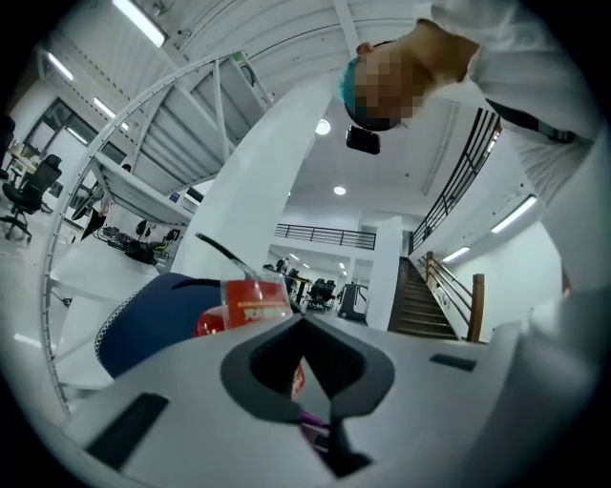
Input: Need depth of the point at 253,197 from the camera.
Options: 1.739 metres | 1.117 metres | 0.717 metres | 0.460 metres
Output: 0.460 metres
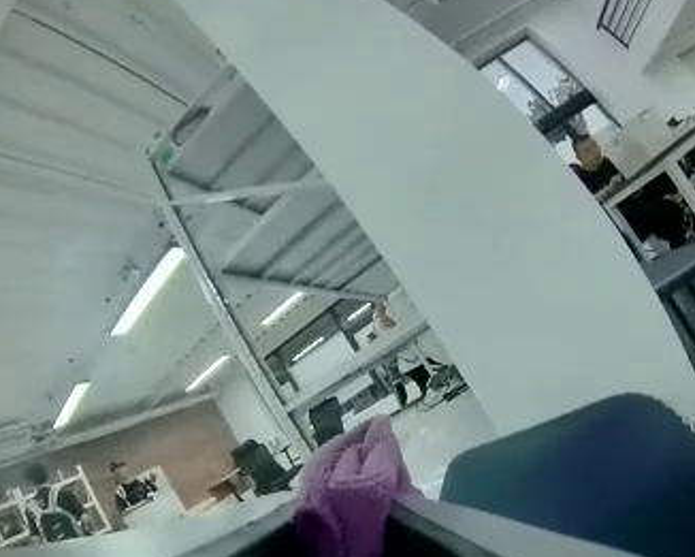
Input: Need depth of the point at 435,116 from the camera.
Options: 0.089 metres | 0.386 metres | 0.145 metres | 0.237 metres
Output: 0.386 metres
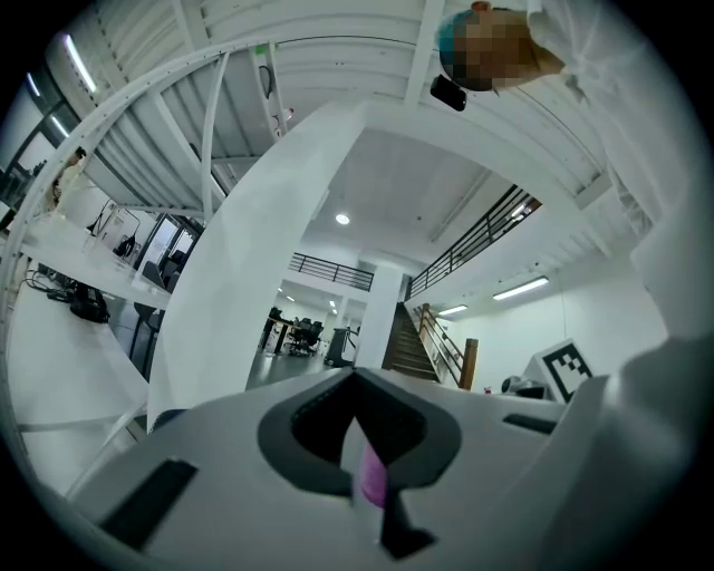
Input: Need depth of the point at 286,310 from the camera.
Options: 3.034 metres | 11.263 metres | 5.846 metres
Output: 5.846 metres
